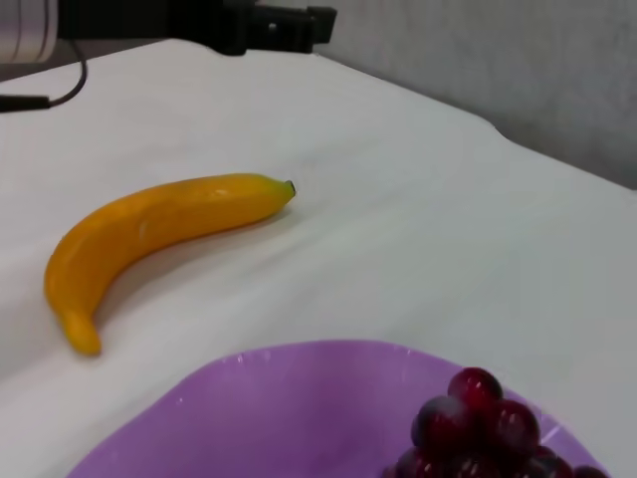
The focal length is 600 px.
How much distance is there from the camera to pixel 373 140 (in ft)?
1.888

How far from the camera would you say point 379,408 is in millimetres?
313

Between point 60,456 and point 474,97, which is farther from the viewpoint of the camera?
point 474,97

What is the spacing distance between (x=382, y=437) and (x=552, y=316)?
0.152 m

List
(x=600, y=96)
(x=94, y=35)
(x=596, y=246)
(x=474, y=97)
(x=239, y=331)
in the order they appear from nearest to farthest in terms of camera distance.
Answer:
(x=94, y=35), (x=239, y=331), (x=596, y=246), (x=600, y=96), (x=474, y=97)

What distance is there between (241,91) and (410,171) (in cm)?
23.4

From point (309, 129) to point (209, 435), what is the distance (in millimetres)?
361

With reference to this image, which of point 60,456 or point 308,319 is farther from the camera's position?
point 308,319

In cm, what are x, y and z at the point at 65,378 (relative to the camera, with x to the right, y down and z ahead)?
(-14.2, 7.6, 33.3)

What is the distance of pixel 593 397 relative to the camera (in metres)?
0.336

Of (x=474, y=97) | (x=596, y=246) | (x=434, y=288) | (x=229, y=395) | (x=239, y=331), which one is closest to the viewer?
(x=229, y=395)

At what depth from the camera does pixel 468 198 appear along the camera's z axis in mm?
498

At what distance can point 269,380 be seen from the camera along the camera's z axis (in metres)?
0.316

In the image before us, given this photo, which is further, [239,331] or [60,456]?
[239,331]

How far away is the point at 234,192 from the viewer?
0.425 meters

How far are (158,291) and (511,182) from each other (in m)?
0.306

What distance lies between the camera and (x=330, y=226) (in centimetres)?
46.0

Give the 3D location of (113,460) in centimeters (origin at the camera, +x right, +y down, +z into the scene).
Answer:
(-9.7, 10.1, 27.9)

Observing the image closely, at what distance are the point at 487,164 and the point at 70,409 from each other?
39.0 cm

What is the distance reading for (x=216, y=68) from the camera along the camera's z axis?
0.710 m

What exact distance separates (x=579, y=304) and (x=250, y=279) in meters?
0.217

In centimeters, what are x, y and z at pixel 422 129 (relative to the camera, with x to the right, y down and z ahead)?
(9.6, -10.9, 59.7)

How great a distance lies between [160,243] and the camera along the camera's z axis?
0.415 meters
